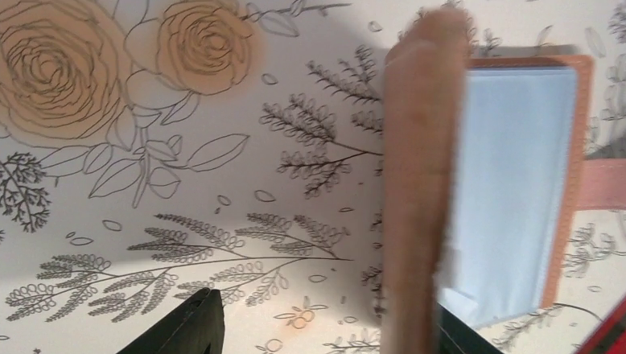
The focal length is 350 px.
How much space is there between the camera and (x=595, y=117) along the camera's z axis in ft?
0.461

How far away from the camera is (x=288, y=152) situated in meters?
0.113

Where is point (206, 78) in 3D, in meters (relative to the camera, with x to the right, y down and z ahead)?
(-0.031, -0.029, 0.102)

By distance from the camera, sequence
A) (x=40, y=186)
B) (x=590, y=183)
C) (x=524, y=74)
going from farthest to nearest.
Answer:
(x=590, y=183)
(x=524, y=74)
(x=40, y=186)

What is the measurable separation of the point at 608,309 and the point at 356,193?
0.488 ft

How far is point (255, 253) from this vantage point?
0.118 m

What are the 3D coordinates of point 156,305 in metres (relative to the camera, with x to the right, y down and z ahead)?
(-0.052, 0.043, 0.114)

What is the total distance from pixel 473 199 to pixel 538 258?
0.153ft

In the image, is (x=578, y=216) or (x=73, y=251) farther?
(x=578, y=216)

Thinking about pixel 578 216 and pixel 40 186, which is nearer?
pixel 40 186

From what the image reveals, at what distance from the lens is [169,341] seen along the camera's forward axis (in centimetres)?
6.3

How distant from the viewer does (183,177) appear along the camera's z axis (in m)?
0.107

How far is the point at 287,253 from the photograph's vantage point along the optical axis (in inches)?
4.77

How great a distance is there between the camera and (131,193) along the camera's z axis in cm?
10.4

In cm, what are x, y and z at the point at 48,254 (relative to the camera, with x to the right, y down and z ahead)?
(-8.0, 2.3, 10.2)

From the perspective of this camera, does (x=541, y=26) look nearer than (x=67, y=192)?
No

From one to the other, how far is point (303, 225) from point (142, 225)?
5.2cm

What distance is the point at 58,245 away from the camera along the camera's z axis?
0.336 ft

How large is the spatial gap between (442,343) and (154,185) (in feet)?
0.289

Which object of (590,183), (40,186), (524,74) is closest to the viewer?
(40,186)

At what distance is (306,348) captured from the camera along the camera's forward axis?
0.434ft

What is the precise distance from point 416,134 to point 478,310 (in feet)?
0.272

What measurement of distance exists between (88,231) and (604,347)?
237 millimetres
